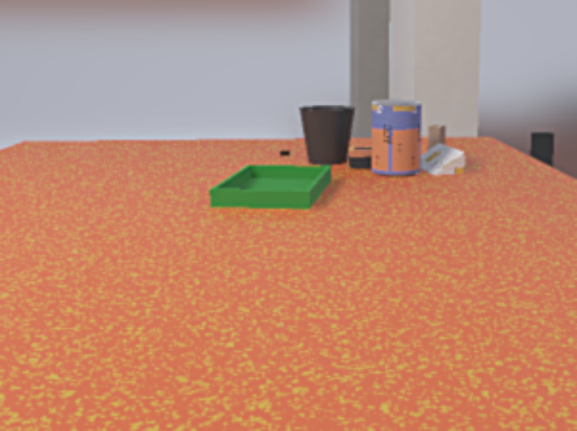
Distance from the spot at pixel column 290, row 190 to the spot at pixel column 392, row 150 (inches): 10.0
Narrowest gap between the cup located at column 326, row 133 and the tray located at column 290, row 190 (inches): 5.4
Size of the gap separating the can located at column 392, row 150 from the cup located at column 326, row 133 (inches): 2.8
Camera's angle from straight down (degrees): 77
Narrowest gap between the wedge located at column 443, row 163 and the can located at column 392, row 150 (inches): 0.6
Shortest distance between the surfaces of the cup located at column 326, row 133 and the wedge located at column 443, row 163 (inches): 4.1
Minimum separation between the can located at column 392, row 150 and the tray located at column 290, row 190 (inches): 3.1
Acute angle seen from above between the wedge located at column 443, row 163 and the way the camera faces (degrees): 9
